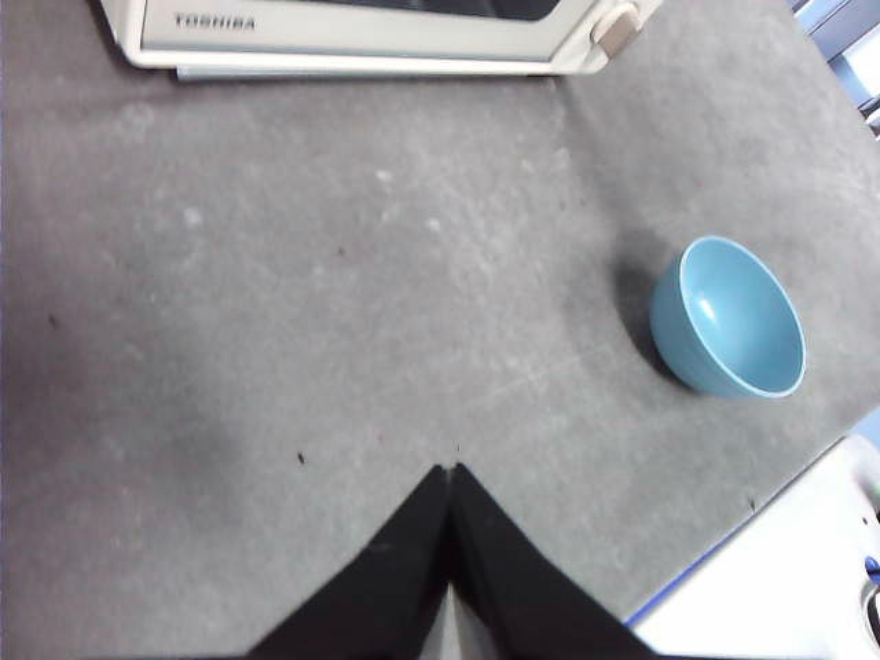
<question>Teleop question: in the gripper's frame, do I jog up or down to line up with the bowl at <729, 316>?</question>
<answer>Down</answer>
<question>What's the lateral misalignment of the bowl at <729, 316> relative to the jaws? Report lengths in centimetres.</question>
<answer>Right: 21.9 cm</answer>
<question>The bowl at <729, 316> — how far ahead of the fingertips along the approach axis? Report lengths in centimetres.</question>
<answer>36.3 cm</answer>
